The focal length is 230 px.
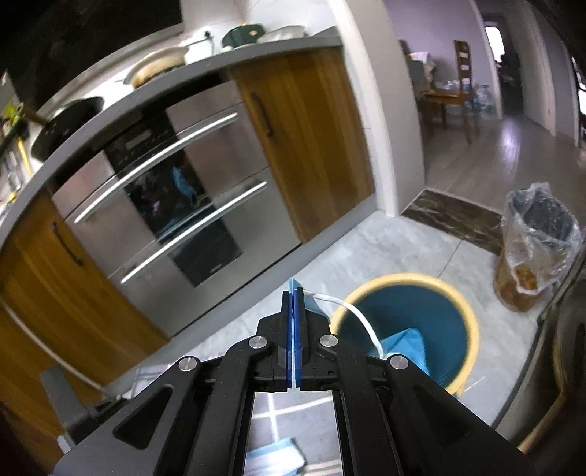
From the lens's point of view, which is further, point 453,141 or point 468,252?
point 453,141

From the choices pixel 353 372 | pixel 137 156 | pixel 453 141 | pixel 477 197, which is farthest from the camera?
pixel 453 141

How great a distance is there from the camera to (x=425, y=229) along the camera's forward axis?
801 millimetres

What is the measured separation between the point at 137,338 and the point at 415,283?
812 mm

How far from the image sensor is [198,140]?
49.6 centimetres

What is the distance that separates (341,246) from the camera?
0.897 metres

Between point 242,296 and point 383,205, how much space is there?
27.95 inches

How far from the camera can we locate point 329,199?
0.812m

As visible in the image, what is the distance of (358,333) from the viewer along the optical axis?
0.411m

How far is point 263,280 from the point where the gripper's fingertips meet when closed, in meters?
0.671

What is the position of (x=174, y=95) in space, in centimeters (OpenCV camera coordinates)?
(-29.2, -36.1, 41.2)

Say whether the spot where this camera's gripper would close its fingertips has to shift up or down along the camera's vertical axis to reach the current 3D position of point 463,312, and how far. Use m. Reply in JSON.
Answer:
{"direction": "down", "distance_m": 0.080}

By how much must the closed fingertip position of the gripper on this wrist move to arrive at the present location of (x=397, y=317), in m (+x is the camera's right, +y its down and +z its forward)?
(0.226, 0.126, 0.304)

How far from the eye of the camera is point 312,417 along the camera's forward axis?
271 mm

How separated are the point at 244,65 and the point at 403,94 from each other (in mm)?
624

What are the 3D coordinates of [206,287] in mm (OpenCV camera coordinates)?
(-274, 143, 666)

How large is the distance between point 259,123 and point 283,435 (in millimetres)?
710

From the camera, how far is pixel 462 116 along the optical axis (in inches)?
70.73

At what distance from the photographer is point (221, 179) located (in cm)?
57.1

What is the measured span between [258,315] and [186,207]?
1.454 feet

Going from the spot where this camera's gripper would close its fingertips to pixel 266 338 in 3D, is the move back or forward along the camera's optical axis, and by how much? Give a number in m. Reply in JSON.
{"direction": "back", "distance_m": 0.049}

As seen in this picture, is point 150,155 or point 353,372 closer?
point 353,372

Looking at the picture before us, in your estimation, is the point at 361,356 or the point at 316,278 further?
the point at 316,278

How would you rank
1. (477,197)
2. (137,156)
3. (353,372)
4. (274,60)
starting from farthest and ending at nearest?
1. (477,197)
2. (274,60)
3. (137,156)
4. (353,372)

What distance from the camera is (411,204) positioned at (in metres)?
0.946

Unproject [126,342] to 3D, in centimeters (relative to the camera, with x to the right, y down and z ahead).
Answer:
(-56.0, 33.7, 55.2)

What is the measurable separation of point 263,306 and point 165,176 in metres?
0.546
